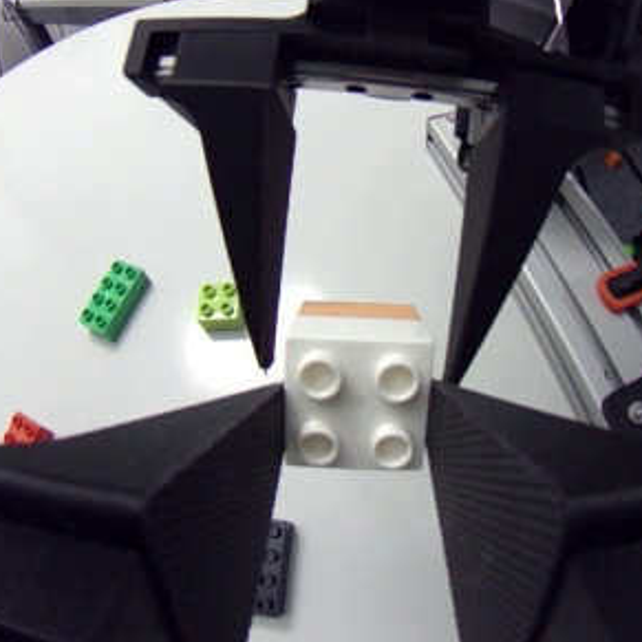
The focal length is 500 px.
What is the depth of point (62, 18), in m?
0.97
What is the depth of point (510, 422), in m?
0.07
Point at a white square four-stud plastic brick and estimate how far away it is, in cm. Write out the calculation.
Position in the image: (358, 376)
Edge pixels: (285, 386), (429, 386)
Size in the image = 429 - 285 = 144 px
Real size ≈ 3.0 cm
Distance = focal length * real size / size in the image = 500 * 3.0 / 144 = 10.4 cm
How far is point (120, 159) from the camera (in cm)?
49.3
